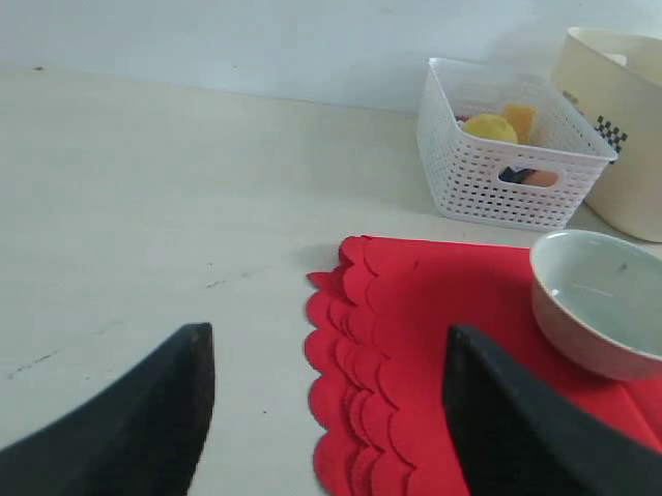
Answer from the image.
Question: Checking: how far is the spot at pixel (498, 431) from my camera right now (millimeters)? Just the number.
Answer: 90

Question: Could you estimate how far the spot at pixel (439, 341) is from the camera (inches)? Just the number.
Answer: 14.2

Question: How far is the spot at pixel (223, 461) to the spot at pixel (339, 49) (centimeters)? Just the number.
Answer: 49.8

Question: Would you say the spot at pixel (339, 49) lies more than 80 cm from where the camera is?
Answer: nope

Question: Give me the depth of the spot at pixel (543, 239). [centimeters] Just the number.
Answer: 37.9

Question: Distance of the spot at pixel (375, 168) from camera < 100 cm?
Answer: yep

